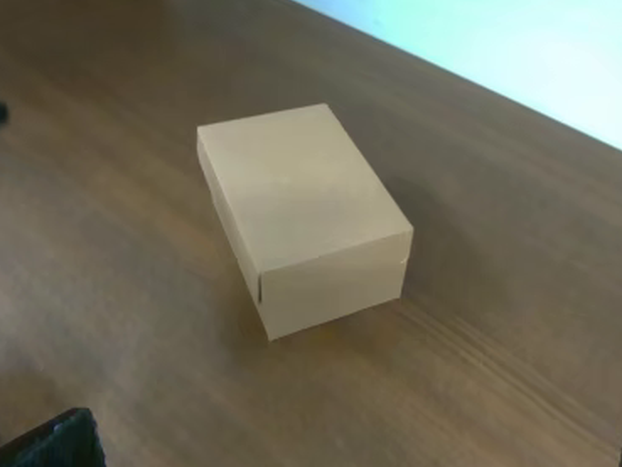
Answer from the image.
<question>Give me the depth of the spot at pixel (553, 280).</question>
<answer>Roughly 0.548 m.</answer>
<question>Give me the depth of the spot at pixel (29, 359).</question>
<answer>Roughly 0.491 m.</answer>
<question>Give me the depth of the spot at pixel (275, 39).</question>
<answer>Roughly 0.885 m.</answer>
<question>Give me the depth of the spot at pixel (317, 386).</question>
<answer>Roughly 0.470 m.</answer>
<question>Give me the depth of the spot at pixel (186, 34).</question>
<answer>Roughly 0.889 m.</answer>
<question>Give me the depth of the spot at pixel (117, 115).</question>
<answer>Roughly 0.736 m.</answer>
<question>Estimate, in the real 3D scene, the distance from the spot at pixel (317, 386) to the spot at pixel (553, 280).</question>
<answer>Roughly 0.271 m.</answer>
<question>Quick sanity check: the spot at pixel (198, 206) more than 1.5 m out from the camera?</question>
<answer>No.</answer>
